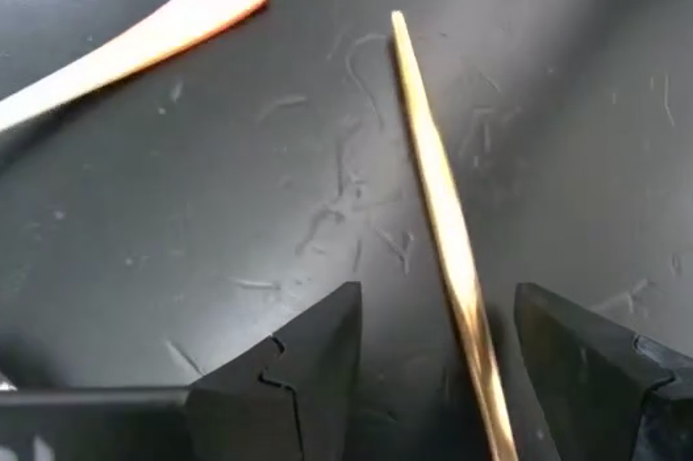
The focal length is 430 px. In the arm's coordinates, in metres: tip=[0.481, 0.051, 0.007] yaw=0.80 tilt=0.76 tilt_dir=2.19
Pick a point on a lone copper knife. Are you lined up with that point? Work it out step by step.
Lone copper knife: pixel (443, 225)
Going straight down, the gripper lands at: (435, 307)
Gap right in the picture ≈ 0.002 m
Gap up in the picture ≈ 0.023 m
Picture right, in the arm's axes = (cos(yaw), sin(yaw)) = (cos(0.80), sin(0.80)) = (0.697, 0.717)
Picture up, in the arm's axes = (-sin(yaw), cos(yaw)) = (-0.717, 0.697)
Move = gap right × picture right + gap up × picture up = 0.002 × (0.697, 0.717) + 0.023 × (-0.717, 0.697) = (-0.015, 0.017) m
New position = tip + move = (0.481, 0.051) + (-0.015, 0.017) = (0.466, 0.068) m
Length of the move = √((-0.015)² + 0.017²) = 0.023 m
Lined up (within 0.02 m)? 0.023 ≥ 0.02, so no
